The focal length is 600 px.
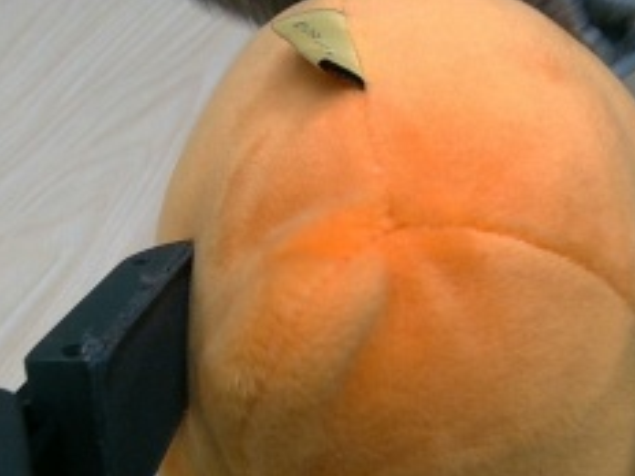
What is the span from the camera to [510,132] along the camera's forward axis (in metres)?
0.07

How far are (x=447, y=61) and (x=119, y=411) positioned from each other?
59 mm

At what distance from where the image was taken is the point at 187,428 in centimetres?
8.3

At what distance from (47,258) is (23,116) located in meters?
0.10

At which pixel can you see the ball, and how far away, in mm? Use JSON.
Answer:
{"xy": [420, 250], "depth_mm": 67}

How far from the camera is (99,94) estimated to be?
29.8 cm

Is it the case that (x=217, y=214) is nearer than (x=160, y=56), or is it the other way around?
(x=217, y=214)

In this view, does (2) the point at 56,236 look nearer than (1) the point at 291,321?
No

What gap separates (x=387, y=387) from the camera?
0.07m

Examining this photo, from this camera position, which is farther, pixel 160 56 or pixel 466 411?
pixel 160 56

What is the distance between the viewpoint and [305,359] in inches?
2.55

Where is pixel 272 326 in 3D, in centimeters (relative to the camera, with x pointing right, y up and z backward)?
(-0.5, -1.0, -6.6)

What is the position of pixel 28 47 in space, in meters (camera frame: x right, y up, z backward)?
(-0.159, 0.105, -0.338)

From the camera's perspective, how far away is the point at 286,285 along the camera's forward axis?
67 millimetres

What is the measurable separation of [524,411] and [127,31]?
1.097 feet

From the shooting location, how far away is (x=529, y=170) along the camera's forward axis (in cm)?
7.1

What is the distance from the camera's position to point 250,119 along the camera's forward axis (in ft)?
0.28
